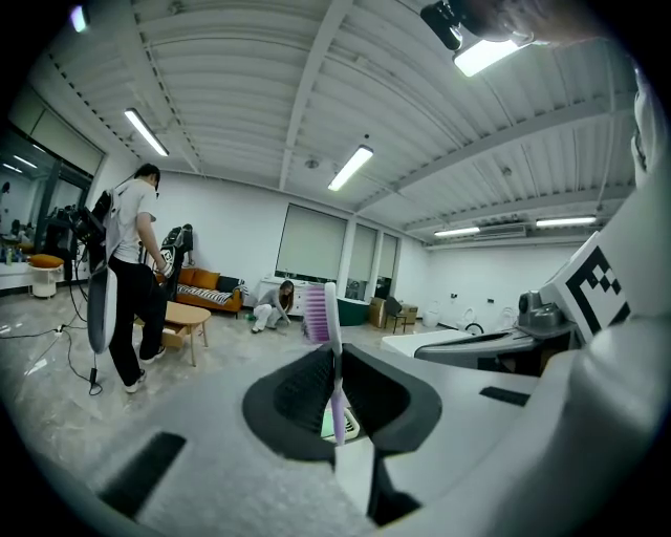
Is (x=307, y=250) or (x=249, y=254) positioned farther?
(x=307, y=250)

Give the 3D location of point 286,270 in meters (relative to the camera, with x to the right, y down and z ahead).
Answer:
(-1.158, 0.045, 3.647)

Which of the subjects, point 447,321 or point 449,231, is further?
point 447,321

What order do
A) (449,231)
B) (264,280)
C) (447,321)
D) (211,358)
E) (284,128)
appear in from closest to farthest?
(211,358) → (284,128) → (264,280) → (449,231) → (447,321)

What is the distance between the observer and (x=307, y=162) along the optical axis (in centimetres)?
196.8

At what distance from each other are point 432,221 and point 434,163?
7.139 feet

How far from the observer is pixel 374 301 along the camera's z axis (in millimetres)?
4004

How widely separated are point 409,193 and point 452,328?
4.110 m

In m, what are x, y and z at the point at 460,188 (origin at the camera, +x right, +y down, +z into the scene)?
(2.242, -1.437, 2.227)

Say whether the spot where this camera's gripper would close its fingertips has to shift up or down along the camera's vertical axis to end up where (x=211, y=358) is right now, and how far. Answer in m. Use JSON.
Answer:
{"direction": "down", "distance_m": 0.908}

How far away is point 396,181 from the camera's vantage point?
262.3 centimetres

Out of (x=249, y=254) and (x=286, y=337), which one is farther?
(x=249, y=254)

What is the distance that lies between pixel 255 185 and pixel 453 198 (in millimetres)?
4190

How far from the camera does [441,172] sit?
73.01 inches

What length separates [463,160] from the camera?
1.467m

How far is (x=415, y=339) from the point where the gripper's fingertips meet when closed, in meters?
1.821

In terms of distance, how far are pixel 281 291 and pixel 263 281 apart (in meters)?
0.605

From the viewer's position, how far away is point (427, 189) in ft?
8.469

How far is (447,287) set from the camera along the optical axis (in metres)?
4.464

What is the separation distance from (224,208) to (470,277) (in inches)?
263.61

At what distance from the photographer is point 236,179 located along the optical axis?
2848mm

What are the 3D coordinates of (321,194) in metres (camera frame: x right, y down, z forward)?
(-0.347, -1.779, 3.605)

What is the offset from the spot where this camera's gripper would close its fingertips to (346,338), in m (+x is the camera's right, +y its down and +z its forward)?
(0.188, 1.231, 2.639)

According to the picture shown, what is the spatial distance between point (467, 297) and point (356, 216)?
401.8 cm

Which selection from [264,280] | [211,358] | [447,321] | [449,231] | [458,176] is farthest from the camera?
[447,321]

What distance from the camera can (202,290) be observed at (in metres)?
2.416

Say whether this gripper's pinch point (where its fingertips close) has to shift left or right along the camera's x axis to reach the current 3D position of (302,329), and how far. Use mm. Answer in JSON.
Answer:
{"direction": "left", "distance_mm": 616}
